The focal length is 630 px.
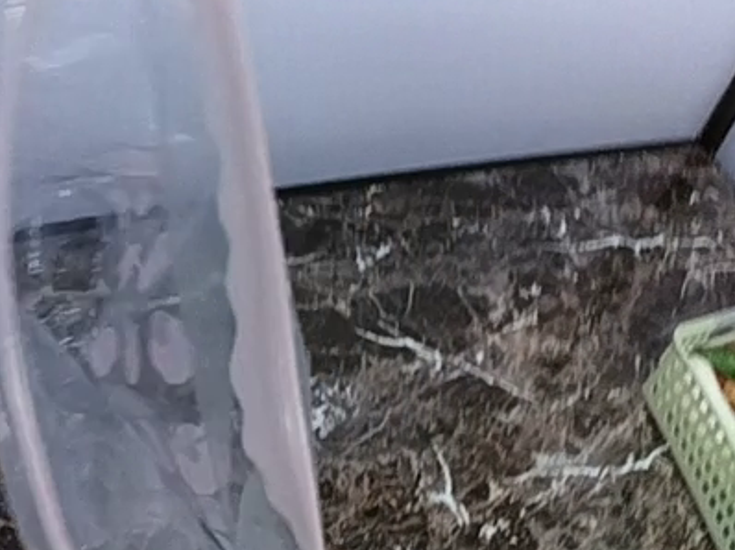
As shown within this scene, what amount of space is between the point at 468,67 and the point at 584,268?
0.246 metres

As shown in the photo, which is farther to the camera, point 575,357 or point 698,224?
point 698,224

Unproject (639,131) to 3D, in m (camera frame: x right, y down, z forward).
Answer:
(0.393, -0.200, 0.838)

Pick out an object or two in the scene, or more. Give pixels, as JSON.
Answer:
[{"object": "zipper", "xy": [265, 342]}, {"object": "bag", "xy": [141, 362]}]

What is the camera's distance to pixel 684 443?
51.0 centimetres

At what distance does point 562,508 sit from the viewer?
480 mm

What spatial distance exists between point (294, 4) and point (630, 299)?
1.474 feet

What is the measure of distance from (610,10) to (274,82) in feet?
1.285

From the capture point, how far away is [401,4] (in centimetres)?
54.8

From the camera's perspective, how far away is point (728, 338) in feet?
1.851

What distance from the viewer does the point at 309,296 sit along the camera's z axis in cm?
56.6

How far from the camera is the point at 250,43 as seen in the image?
20.49 inches

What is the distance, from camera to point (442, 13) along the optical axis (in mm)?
572

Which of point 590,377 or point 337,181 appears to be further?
point 337,181

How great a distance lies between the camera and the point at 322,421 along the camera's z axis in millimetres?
492

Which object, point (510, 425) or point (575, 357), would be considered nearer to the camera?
point (510, 425)

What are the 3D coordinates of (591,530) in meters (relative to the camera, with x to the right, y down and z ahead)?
(0.186, 0.208, 0.470)

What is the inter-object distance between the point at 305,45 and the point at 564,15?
11.45 inches
